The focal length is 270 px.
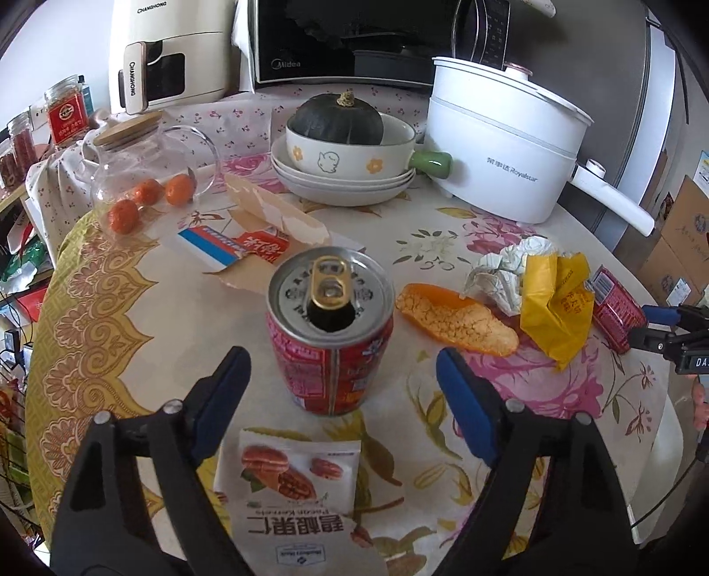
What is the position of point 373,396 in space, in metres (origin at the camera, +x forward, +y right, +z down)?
(0.153, 0.019, 0.071)

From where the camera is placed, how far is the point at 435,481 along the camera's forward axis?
115 mm

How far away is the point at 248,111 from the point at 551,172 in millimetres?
415

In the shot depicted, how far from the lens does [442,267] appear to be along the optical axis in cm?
23.3

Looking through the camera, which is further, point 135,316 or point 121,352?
point 135,316

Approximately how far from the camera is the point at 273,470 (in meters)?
0.113

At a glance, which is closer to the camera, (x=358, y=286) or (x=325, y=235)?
(x=358, y=286)

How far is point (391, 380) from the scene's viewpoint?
16.1 cm

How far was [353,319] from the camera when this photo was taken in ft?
0.311

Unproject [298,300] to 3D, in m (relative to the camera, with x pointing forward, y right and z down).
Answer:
(0.097, -0.016, 0.008)

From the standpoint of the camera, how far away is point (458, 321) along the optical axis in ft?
0.571

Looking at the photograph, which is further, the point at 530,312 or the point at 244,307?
the point at 244,307

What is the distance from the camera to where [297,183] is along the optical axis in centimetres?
26.1

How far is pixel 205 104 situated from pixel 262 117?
95 mm

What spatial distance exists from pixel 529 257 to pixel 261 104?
1.286 feet

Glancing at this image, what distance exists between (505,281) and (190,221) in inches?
12.02

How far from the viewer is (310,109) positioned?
23.7cm
